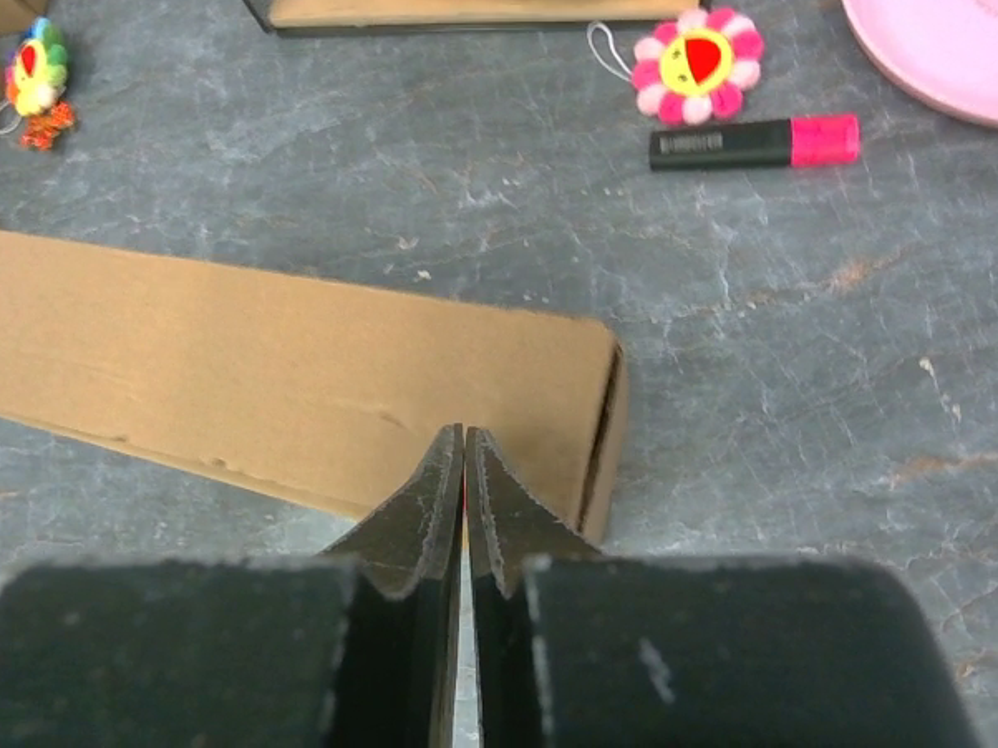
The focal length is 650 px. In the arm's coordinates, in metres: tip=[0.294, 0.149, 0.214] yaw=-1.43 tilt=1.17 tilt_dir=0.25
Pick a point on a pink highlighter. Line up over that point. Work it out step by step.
Pink highlighter: pixel (813, 141)
Going straight down, the gripper lands at: (560, 499)
Error right in the image: about 0.142 m
Error up in the image: about 0.179 m
Image right, in the arm's axes = (cos(yaw), sin(yaw)) = (cos(-1.43), sin(-1.43)) = (0.140, -0.990)
Image up, in the arm's axes = (-sin(yaw), cos(yaw)) = (0.990, 0.140)
Move = error right * image right + error up * image up = 0.142 * (0.140, -0.990) + 0.179 * (0.990, 0.140) = (0.197, -0.116) m
New position = tip + move = (0.294, 0.149) + (0.197, -0.116) = (0.491, 0.033) m
Length of the move = sqrt(0.197^2 + (-0.116)^2) = 0.229 m
Lined up before the move (within 0.02 m)? 0.229 >= 0.02, so no
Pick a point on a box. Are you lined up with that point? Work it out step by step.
Box: pixel (289, 387)
Going straight down, the gripper lands at: (560, 499)
Error right in the image: about -0.056 m
Error up in the image: about 0.021 m
Image right, in the arm's axes = (cos(yaw), sin(yaw)) = (cos(-1.43), sin(-1.43)) = (0.140, -0.990)
Image up, in the arm's axes = (-sin(yaw), cos(yaw)) = (0.990, 0.140)
Move = error right * image right + error up * image up = -0.056 * (0.140, -0.990) + 0.021 * (0.990, 0.140) = (0.013, 0.058) m
New position = tip + move = (0.294, 0.149) + (0.013, 0.058) = (0.307, 0.207) m
Length of the move = sqrt(0.013^2 + 0.058^2) = 0.059 m
Lined up (within 0.02 m)? 0.059 >= 0.02, so no
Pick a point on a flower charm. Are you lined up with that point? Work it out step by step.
Flower charm: pixel (698, 60)
Going straight down, the gripper lands at: (560, 499)
Error right in the image: about 0.090 m
Error up in the image: about 0.237 m
Image right, in the arm's axes = (cos(yaw), sin(yaw)) = (cos(-1.43), sin(-1.43)) = (0.140, -0.990)
Image up, in the arm's axes = (-sin(yaw), cos(yaw)) = (0.990, 0.140)
Move = error right * image right + error up * image up = 0.090 * (0.140, -0.990) + 0.237 * (0.990, 0.140) = (0.247, -0.056) m
New position = tip + move = (0.294, 0.149) + (0.247, -0.056) = (0.541, 0.093) m
Length of the move = sqrt(0.247^2 + (-0.056)^2) = 0.253 m
Lined up (within 0.02 m)? 0.253 >= 0.02, so no
